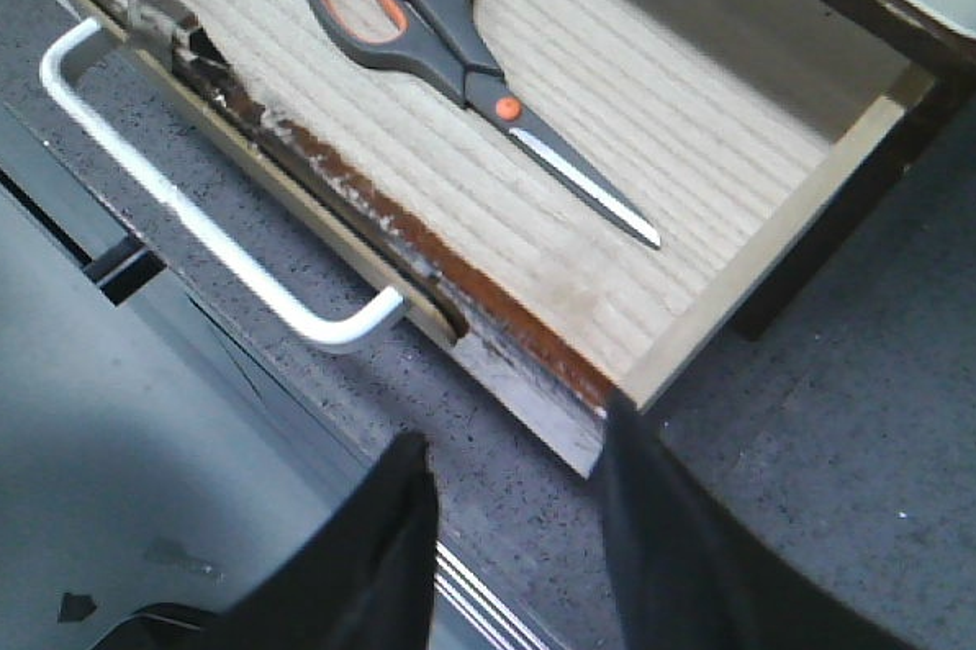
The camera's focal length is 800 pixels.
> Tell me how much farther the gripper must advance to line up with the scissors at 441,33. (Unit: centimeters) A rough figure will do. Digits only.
24
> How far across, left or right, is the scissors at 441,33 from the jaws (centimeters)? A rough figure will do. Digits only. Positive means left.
+3
